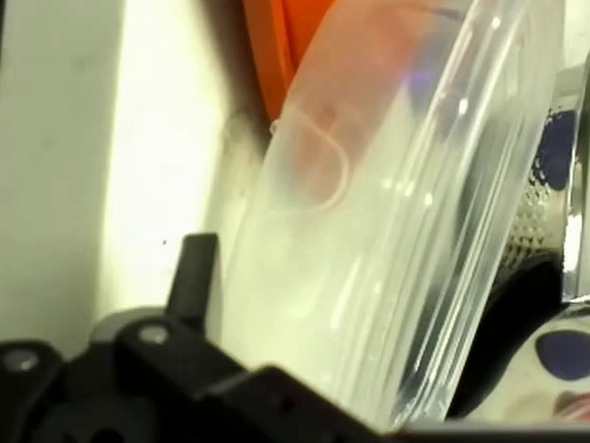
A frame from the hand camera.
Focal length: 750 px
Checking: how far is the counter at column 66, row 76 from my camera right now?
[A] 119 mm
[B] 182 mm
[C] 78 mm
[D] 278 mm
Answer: B
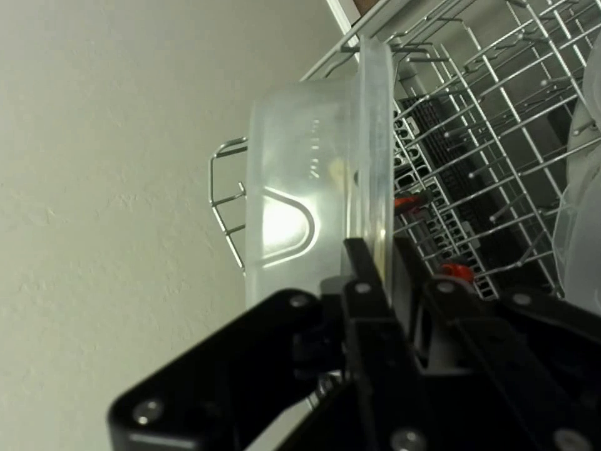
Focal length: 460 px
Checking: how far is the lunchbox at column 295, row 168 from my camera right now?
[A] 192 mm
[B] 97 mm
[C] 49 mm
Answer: A
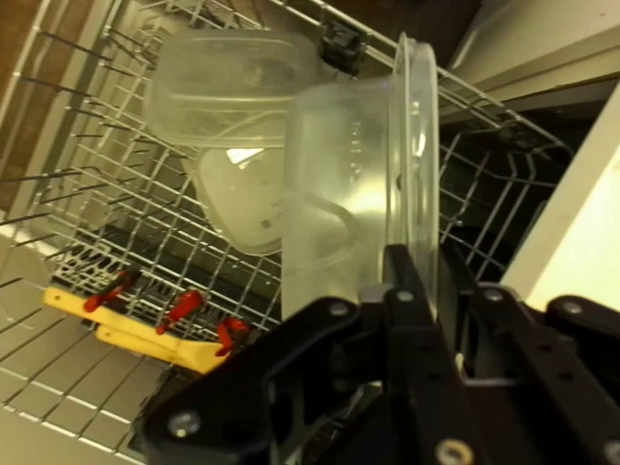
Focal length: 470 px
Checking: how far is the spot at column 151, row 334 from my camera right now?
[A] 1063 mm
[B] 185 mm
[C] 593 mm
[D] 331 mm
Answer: C
